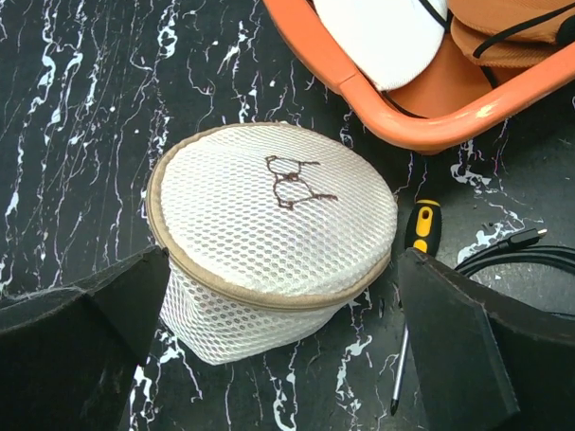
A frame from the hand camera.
how far forward along the tool axis is the orange bin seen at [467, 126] relative to the finger tips
Measure in inches. Don't use digits.
Answer:
Four inches
Sideways, where's the orange bin compared to the fingertips? Measure in inches. Don't use digits.
Answer:
Right by four inches
Robot, is the laundry bag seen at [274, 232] under 5 inches from your finger tips? Yes or no?
Answer:
Yes
